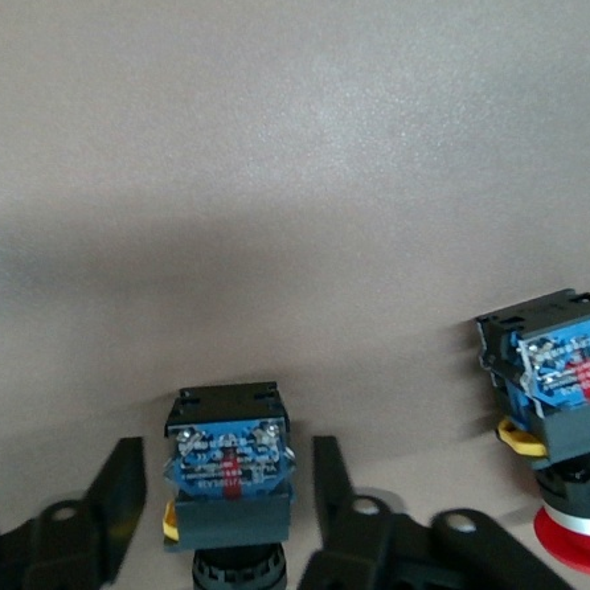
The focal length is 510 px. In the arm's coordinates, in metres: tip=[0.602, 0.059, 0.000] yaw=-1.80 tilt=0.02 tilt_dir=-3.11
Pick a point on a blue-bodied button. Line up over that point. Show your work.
Blue-bodied button: pixel (228, 484)
Spot straight below the gripper: (227, 460)
Gap right in the image ≈ 0.002 m
Gap up in the image ≈ 0.005 m (measured parallel to the ground, though from here the point appears below the landing spot)
Image right, in the arm's axes = (cos(yaw), sin(yaw)) = (cos(-1.80), sin(-1.80)) = (-0.227, -0.974)
Image up, in the arm's axes = (-sin(yaw), cos(yaw)) = (0.974, -0.227)
Move = gap right · image right + gap up · image up = 0.002 · (-0.227, -0.974) + 0.005 · (0.974, -0.227) = (0.004, -0.003) m
Goal = tip + move = (0.602, 0.059) + (0.004, -0.003) = (0.606, 0.056) m
Length of the move = √(0.004² + (-0.003)²) = 0.005 m
Lined up before moving (within 0.02 m)? 0.005 < 0.02, so yes
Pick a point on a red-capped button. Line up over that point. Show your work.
Red-capped button: pixel (584, 404)
Spot straight below the gripper: (227, 460)
Gap right in the image ≈ 0.098 m
Gap up in the image ≈ 0.027 m
Image right, in the arm's axes = (cos(yaw), sin(yaw)) = (cos(-1.80), sin(-1.80)) = (-0.227, -0.974)
Image up, in the arm's axes = (-sin(yaw), cos(yaw)) = (0.974, -0.227)
Move = gap right · image right + gap up · image up = 0.098 · (-0.227, -0.974) + 0.027 · (0.974, -0.227) = (0.004, -0.102) m
Goal = tip + move = (0.602, 0.059) + (0.004, -0.102) = (0.606, -0.043) m
Length of the move = √(0.004² + (-0.102)²) = 0.102 m
Lined up before moving (within 0.02 m)? 0.102 ≥ 0.02, so no
